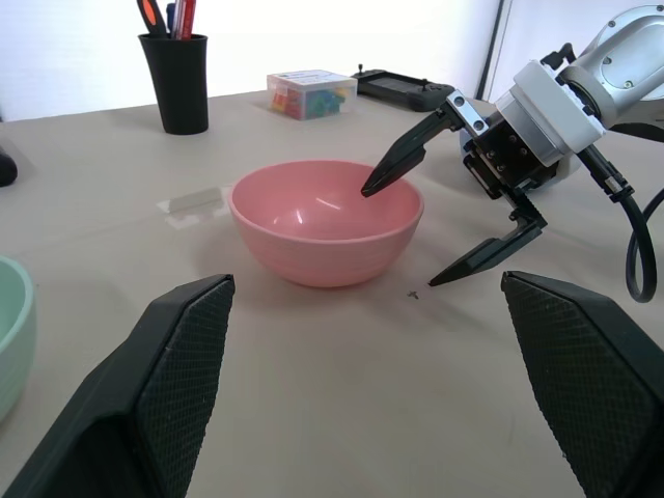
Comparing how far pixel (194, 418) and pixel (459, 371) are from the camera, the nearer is pixel (194, 418).
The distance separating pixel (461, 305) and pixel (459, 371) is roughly 5.8 cm.
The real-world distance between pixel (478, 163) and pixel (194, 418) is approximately 24.6 cm.
